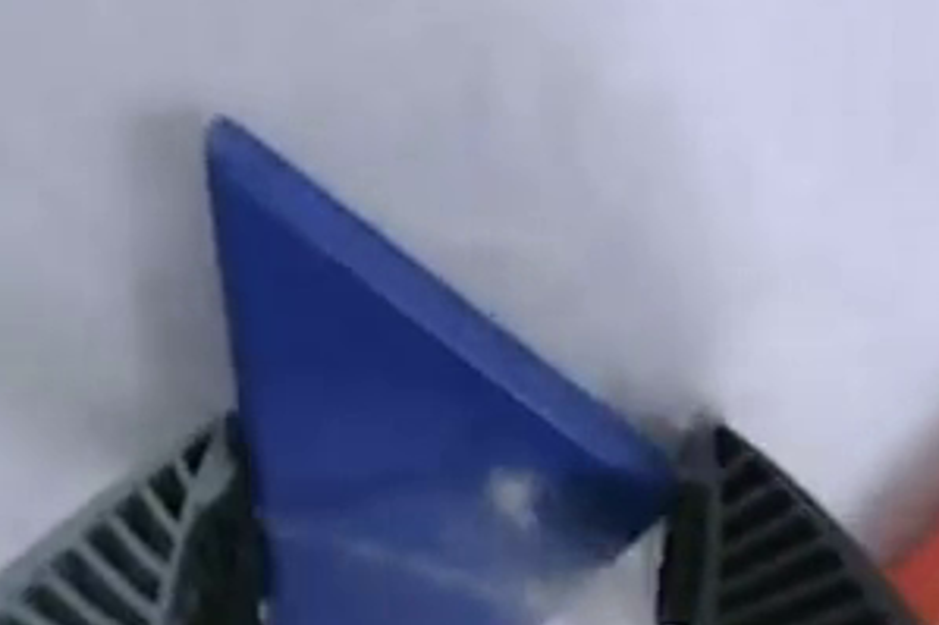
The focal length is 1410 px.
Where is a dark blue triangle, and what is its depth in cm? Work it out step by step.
Position in the image: (441, 482)
Opposite edges: (255, 478), (628, 426)
Apparent size = √((628 - 255)² + (478 - 426)²) = 377 px
Real size ≈ 3.0 cm
Distance = focal length · real size / apparent size = 1410 · 3.0 / 377 = 11.2 cm
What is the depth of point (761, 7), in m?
0.106
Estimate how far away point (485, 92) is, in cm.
10.8
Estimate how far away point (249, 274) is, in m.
0.105
